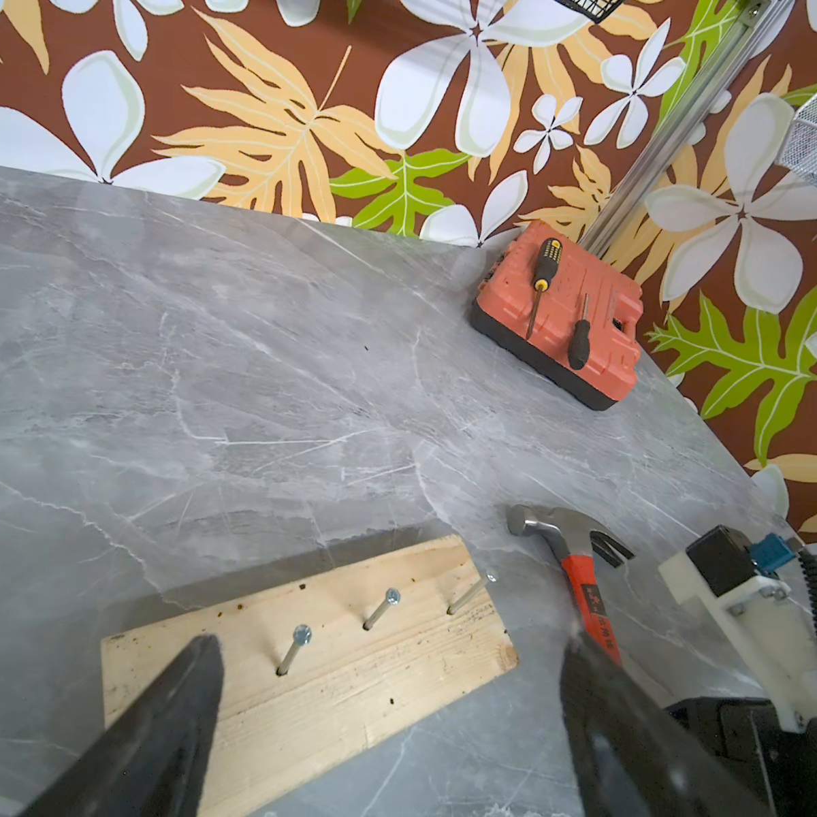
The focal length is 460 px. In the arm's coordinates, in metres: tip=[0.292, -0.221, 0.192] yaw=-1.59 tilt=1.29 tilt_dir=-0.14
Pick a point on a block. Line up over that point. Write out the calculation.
Block: pixel (341, 670)
Spot straight below the gripper: (255, 782)
Offset right in the image ≈ 0.033 m
Offset up in the image ≈ 0.043 m
Image right, in the arm's axes = (cos(yaw), sin(yaw)) = (cos(-1.59), sin(-1.59)) = (-0.019, -1.000)
Image up, in the arm's axes = (-sin(yaw), cos(yaw)) = (1.000, -0.019)
Move = offset right × image right + offset up × image up = 0.033 × (-0.019, -1.000) + 0.043 × (1.000, -0.019) = (0.042, -0.034) m
New position = tip + move = (0.292, -0.221) + (0.042, -0.034) = (0.334, -0.255) m
Distance to move = √(0.042² + (-0.034)²) = 0.054 m
Lined up before the move (within 0.02 m)? 0.054 ≥ 0.02, so no
